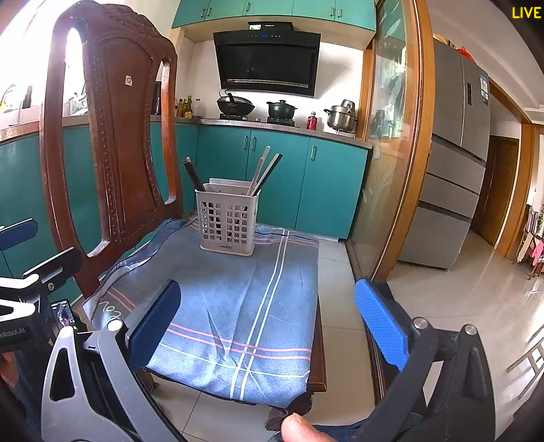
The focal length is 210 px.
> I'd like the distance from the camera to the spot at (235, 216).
0.47 m
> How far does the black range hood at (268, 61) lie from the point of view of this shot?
1.37 m
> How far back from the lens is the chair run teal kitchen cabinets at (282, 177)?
1.46 m
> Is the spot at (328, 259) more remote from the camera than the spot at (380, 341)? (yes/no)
Yes
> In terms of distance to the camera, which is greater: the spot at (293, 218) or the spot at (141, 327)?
The spot at (293, 218)
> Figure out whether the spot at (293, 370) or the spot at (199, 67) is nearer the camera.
The spot at (293, 370)
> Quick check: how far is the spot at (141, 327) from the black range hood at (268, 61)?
1.89 m
